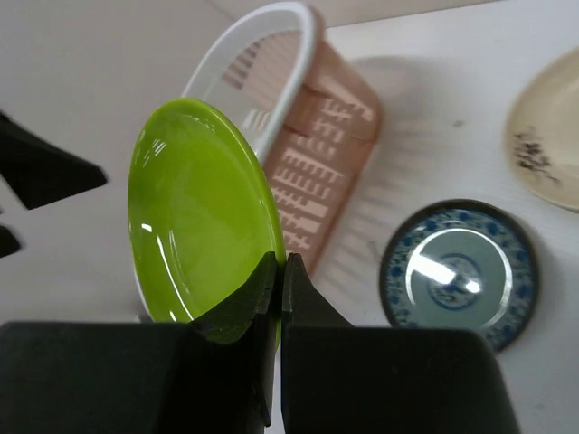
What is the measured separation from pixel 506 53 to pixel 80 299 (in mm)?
901

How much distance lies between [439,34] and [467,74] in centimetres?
8.2

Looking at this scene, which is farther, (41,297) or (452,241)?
(41,297)

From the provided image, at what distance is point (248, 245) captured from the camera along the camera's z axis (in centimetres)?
17.3

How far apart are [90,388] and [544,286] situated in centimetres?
33.3

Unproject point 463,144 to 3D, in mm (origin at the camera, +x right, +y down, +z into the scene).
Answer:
(174, -74, 370)

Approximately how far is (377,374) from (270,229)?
0.11 meters

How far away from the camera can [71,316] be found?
79.3 cm

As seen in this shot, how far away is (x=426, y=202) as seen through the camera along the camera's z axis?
38.2 cm

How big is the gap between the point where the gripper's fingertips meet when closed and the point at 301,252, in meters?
0.30

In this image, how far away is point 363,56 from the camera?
0.53 m

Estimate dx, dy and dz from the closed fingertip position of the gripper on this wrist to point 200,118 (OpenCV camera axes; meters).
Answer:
(-0.040, -0.064, 0.018)

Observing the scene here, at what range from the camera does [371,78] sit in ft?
1.66

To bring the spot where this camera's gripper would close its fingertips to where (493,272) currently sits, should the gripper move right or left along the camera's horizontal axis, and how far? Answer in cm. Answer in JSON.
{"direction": "right", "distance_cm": 17.8}

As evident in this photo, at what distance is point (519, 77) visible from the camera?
34.5cm

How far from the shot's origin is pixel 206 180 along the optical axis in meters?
0.19

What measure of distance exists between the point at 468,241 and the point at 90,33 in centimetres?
73.8

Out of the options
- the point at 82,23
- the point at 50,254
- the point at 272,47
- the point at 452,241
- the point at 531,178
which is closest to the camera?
the point at 531,178

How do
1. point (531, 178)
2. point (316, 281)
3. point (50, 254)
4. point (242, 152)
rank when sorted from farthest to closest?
point (50, 254) > point (316, 281) > point (531, 178) > point (242, 152)

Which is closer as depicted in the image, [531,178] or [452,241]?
[531,178]

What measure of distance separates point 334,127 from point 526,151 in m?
0.19

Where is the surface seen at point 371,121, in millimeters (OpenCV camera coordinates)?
(91, -114, 436)

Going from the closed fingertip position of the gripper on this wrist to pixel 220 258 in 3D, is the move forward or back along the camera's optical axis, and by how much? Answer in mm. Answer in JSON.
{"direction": "forward", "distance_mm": 42}

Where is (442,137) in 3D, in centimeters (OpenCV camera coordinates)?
(16.1, -8.5, 39.1)

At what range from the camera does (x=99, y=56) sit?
67.9cm

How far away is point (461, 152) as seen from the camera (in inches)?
14.54
